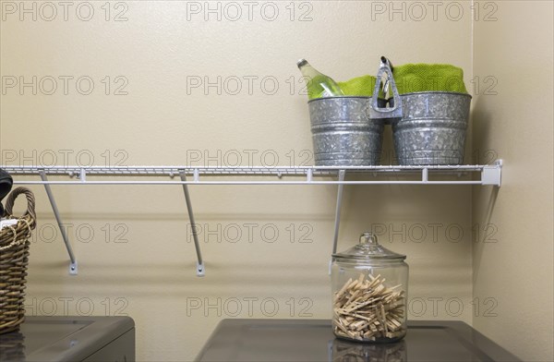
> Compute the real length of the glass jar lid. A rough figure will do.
0.2 metres
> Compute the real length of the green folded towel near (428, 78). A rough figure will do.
0.2 metres
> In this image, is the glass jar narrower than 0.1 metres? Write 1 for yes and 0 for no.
0
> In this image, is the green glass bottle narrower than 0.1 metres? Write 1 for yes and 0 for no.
1
